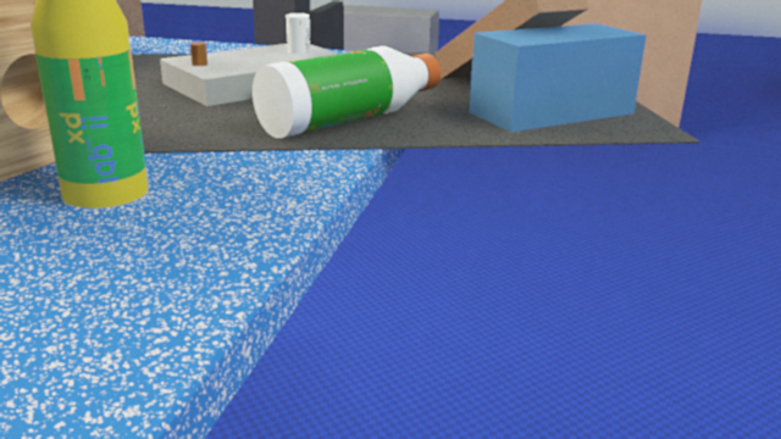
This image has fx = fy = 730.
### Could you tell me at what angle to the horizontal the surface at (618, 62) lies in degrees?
90

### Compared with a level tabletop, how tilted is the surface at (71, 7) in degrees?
68

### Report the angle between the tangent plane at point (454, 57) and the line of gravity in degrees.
0

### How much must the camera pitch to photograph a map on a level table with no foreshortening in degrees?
66

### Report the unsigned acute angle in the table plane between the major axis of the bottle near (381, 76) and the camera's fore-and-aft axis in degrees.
48

